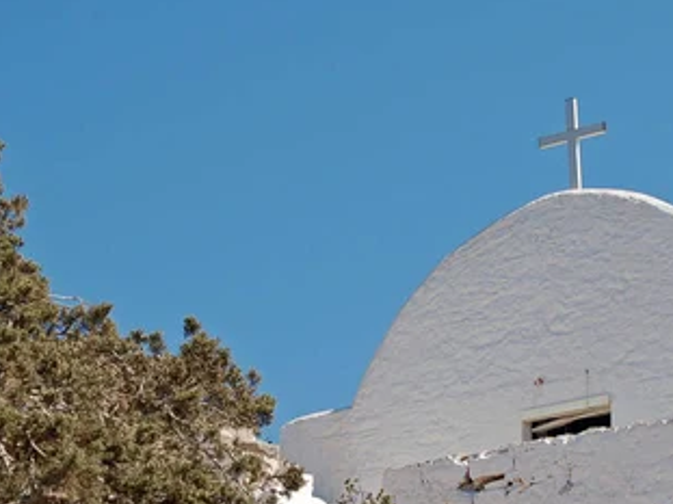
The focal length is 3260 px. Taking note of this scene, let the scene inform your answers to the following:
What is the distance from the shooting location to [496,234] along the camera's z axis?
124 ft

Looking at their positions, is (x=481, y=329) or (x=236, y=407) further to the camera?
(x=481, y=329)

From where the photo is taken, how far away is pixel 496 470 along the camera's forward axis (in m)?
30.6

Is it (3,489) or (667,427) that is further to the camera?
(667,427)

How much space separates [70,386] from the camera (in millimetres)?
18596

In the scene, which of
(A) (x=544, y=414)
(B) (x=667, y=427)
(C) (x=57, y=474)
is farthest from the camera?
(A) (x=544, y=414)

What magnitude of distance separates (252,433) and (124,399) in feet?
15.9

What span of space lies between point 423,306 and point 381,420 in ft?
5.12

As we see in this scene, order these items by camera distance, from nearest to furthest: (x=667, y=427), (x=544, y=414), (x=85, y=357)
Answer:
(x=85, y=357), (x=667, y=427), (x=544, y=414)

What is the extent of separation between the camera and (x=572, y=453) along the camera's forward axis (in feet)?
97.8

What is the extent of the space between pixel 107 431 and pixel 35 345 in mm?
783

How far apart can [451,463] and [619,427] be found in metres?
1.87

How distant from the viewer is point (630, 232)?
35.8 meters

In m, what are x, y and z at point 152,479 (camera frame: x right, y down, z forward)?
(-0.98, 1.22, 17.45)

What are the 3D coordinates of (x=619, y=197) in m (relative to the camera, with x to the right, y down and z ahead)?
(3.16, -0.60, 36.30)

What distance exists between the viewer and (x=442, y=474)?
31.3m

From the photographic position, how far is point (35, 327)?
743 inches

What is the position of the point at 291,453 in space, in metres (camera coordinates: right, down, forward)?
(-0.53, 2.37, 38.33)

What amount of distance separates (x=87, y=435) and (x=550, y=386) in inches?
713

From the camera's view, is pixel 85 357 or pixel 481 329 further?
pixel 481 329

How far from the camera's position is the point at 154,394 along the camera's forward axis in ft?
73.5

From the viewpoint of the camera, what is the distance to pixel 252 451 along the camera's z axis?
24.3 m

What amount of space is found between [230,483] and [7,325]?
2.43m
